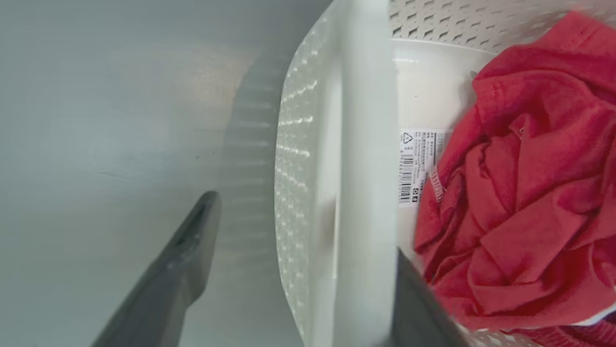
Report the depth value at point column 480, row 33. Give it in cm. 22.1 cm
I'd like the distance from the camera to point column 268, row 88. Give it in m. 0.216 m
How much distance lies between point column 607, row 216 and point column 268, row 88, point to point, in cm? 20.8 cm
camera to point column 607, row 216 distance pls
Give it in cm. 18.7 cm
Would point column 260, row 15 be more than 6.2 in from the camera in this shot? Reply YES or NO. YES
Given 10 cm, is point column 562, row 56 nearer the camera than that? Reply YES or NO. NO
